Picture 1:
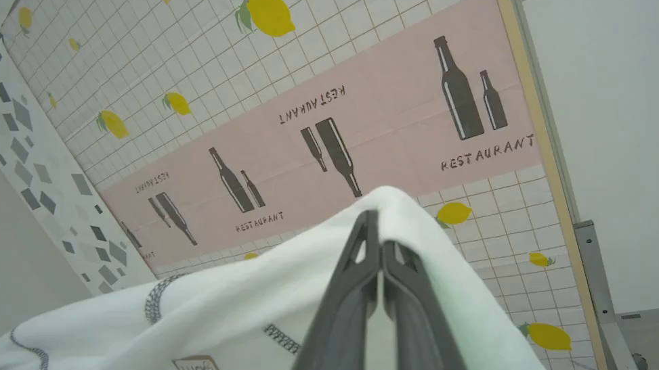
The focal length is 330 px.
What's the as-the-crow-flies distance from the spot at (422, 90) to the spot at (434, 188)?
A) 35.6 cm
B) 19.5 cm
B
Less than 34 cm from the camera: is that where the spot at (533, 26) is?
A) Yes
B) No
B
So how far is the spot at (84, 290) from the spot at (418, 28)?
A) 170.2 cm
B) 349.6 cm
A
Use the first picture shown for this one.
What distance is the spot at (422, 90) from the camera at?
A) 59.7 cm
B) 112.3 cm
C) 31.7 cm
A
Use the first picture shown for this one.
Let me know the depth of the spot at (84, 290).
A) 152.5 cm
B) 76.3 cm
A
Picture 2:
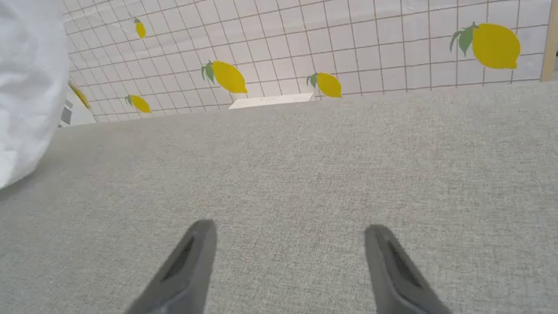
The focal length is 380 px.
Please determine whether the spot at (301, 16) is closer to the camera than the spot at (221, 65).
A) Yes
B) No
A
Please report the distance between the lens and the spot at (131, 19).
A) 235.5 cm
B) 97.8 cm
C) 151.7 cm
B
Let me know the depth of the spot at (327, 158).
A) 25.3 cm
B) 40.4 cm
A
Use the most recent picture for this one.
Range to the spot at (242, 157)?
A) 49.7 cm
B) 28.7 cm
B
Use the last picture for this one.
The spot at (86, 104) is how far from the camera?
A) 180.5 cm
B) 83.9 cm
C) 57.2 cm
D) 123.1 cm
D
